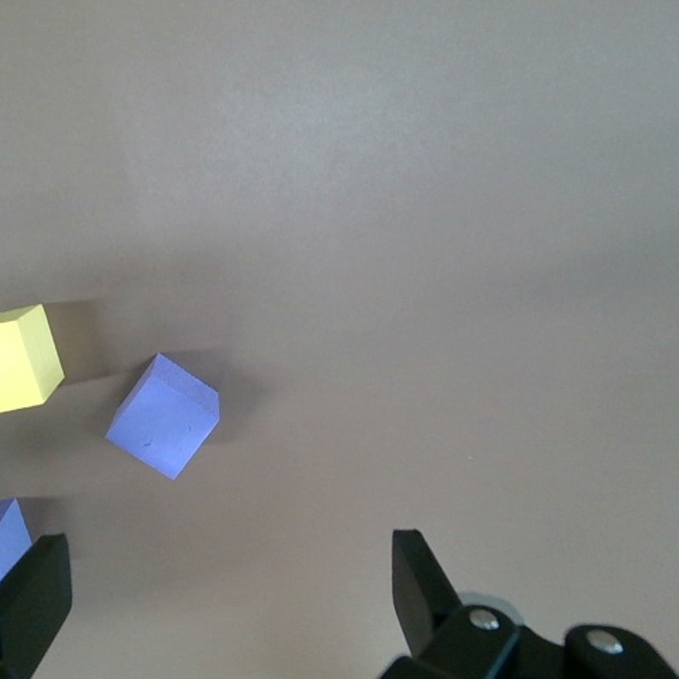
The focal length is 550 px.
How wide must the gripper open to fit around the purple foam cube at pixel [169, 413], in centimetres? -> Just about 6.3 cm.
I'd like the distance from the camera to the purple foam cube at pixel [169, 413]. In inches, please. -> I'd estimate 15.6 in.
